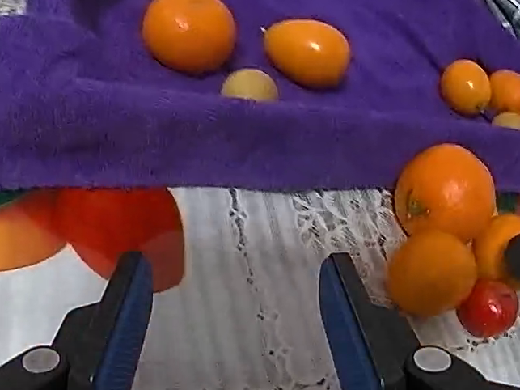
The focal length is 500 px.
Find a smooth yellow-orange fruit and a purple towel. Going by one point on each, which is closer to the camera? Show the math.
Smooth yellow-orange fruit: pixel (308, 50), depth ≈ 23.2 cm
Purple towel: pixel (65, 101), depth ≈ 14.1 cm
Depths: 14.1 < 23.2
Answer: purple towel
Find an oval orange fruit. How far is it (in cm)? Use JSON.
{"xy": [443, 185], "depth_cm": 18.1}
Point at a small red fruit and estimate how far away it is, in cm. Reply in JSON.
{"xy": [488, 313], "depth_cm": 16.4}
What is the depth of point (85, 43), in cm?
15.5
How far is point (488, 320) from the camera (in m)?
0.16
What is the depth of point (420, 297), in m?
0.16
